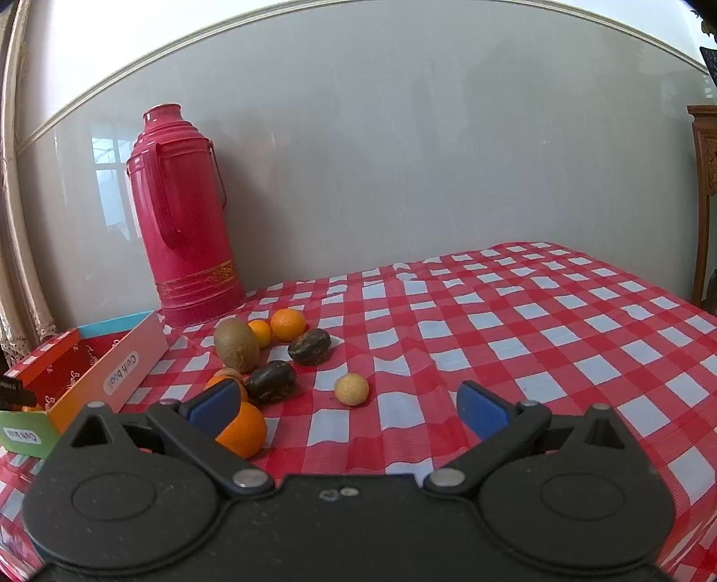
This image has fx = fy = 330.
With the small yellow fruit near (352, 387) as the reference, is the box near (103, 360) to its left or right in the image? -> left
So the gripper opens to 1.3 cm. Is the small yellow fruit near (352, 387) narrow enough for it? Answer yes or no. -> No
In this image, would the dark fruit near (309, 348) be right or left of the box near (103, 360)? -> right
